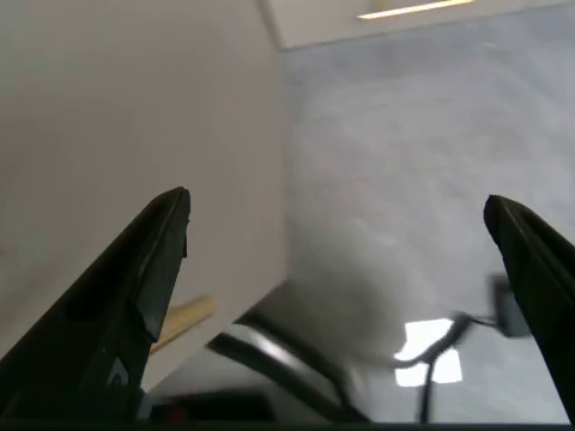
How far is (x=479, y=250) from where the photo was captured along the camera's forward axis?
29.05 inches

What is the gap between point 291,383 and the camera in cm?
55.4

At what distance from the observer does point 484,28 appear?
0.75m

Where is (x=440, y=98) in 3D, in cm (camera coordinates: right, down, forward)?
(30.3, -23.2, 75.7)

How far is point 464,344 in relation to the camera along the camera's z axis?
0.74m

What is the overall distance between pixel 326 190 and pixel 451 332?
0.37m

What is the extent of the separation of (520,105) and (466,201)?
21.8 cm

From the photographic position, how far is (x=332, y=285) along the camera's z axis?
30.32 inches

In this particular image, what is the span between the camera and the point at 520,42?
745mm

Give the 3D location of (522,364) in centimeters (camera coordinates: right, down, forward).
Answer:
(45.7, 29.0, 72.9)

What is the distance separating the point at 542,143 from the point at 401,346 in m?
0.48

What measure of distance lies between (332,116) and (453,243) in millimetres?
344

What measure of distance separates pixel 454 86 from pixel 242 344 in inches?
24.46

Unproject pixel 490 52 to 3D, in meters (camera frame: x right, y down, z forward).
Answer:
(0.404, -0.325, 0.750)

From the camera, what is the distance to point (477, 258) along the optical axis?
2.420 feet

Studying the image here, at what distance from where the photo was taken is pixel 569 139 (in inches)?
28.61

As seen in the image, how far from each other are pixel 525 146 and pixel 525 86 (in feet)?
0.39

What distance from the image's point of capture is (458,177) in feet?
2.45
